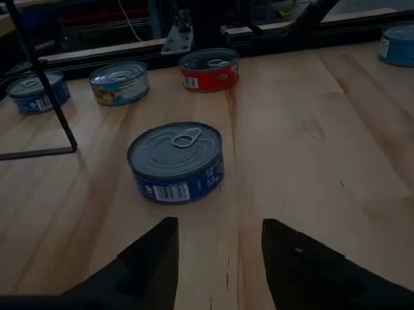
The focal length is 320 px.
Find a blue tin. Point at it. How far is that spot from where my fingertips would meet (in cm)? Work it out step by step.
Where the fingertips would meet: pixel (225, 235), depth ≈ 11.0 cm
Blue tin: pixel (175, 162), depth ≈ 26.4 cm
Forward = object depth − fingertip depth = 26.4 − 11.0 = 15.4 cm
Right of the fingertips ≈ -2.7 cm
Down from the fingertips ≈ -3.3 cm
Total distance = √(forward² + right² + down²) = √(15.4² + (-2.7)² + (-3.3)²) = 16.0 cm
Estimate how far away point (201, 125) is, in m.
0.300
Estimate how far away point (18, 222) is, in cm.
28.1
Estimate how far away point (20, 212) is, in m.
0.291
